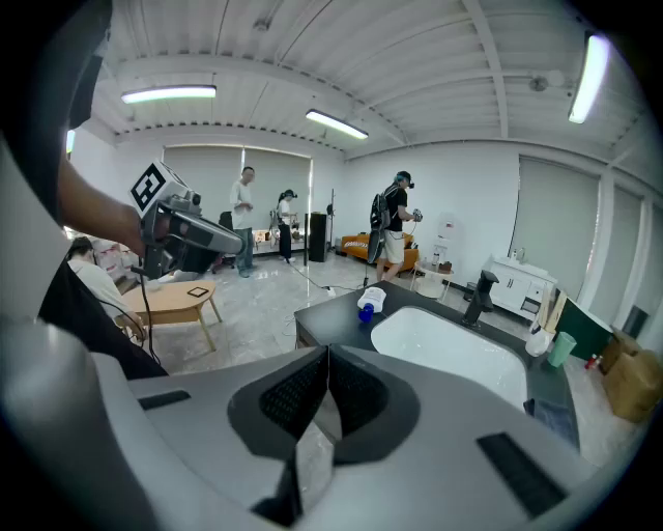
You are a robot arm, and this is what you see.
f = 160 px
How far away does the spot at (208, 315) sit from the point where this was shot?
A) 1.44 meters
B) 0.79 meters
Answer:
A) 1.44 meters
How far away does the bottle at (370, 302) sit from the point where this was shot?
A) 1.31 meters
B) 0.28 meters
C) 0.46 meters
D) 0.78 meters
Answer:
C) 0.46 meters
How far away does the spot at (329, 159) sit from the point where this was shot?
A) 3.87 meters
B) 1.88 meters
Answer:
A) 3.87 meters
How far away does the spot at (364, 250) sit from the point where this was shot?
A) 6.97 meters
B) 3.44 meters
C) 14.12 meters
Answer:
B) 3.44 meters
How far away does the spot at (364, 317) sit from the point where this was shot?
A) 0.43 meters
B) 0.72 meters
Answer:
A) 0.43 meters
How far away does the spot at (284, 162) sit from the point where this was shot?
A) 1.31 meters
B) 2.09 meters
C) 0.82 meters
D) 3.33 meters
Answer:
D) 3.33 meters
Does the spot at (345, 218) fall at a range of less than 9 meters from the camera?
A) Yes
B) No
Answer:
A) Yes
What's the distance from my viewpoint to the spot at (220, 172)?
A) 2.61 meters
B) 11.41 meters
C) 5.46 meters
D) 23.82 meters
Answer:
A) 2.61 meters
